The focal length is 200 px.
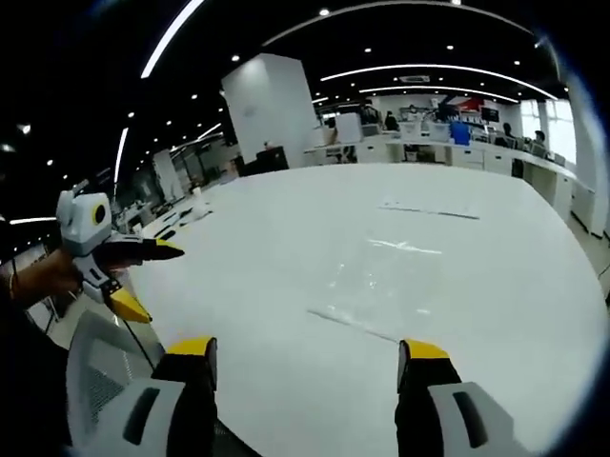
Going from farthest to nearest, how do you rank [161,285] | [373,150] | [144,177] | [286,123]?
[144,177] → [286,123] → [373,150] → [161,285]

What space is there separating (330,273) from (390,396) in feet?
0.753

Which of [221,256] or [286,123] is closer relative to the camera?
[221,256]

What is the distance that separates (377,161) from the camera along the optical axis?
6.837ft

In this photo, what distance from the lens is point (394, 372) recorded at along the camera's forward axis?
0.174 meters

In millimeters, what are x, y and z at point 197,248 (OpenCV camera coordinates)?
(-348, 21, 576)

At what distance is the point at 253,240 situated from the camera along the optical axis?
529 millimetres

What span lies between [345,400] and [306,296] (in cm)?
17.7

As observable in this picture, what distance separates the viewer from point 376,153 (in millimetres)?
2043

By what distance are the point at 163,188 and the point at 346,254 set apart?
597.6 centimetres

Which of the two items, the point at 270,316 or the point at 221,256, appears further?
the point at 221,256

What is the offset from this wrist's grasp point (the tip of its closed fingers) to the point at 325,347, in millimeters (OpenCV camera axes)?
(12, 79, 99)

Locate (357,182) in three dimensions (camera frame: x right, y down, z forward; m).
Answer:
(0.212, -0.246, 0.787)

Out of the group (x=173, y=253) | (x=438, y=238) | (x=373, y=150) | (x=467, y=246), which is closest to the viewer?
(x=173, y=253)

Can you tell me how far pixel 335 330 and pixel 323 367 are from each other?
0.056 m

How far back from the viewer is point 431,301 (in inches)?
9.47

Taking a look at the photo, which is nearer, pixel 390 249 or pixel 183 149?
pixel 390 249

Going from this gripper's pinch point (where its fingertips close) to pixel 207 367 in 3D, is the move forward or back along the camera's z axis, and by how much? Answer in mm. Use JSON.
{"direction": "back", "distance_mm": 58}

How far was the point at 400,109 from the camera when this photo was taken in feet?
14.874

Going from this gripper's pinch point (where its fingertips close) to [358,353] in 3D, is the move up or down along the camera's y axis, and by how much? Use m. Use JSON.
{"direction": "down", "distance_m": 0.080}

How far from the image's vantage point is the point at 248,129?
2607 millimetres

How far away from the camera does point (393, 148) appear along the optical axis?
2201mm

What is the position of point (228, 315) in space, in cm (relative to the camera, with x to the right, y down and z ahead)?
(-13.3, 12.6, 30.6)

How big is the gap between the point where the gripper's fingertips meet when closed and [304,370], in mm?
126

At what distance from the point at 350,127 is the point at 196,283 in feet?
7.592

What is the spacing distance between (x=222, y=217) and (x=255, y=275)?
49.6cm

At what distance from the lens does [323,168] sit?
3.903 feet
